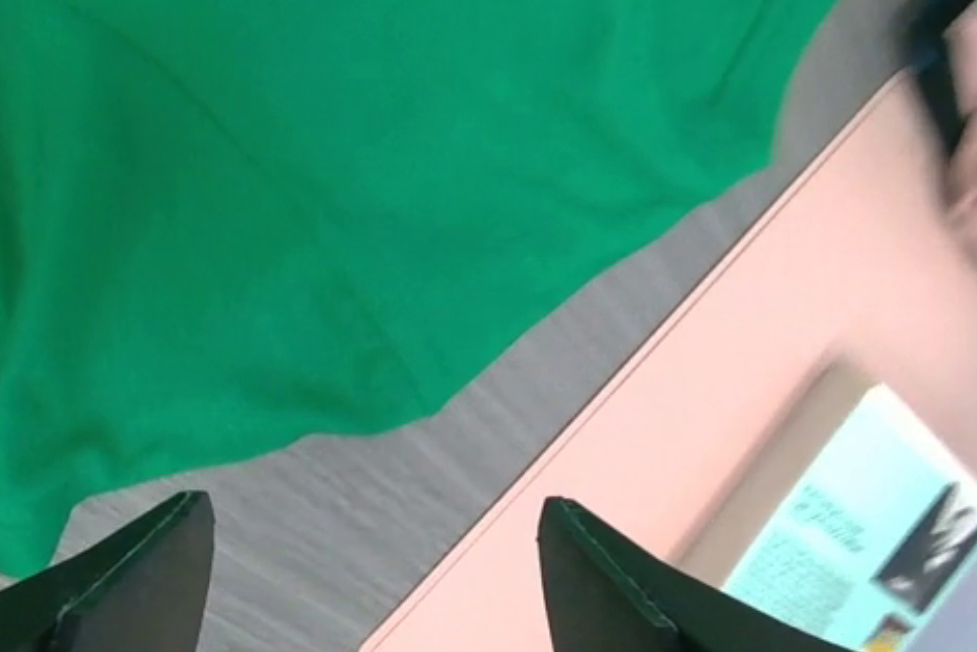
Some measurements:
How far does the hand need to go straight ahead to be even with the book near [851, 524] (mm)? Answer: 102 mm.
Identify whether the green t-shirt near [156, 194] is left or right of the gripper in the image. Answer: Left.
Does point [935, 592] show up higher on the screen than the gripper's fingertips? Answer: No.
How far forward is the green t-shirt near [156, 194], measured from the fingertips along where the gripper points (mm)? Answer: 101 mm.
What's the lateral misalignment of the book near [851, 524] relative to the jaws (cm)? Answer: Right: 20.0 cm.
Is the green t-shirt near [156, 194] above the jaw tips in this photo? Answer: Yes.
